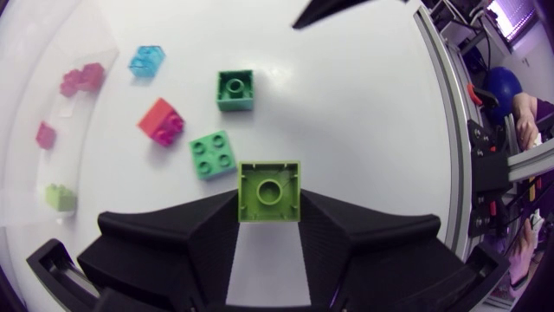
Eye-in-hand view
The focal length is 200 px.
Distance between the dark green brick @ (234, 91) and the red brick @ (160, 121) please 0.066 m
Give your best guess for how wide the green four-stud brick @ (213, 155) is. 0.032 m
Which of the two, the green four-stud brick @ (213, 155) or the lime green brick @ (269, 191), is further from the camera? The green four-stud brick
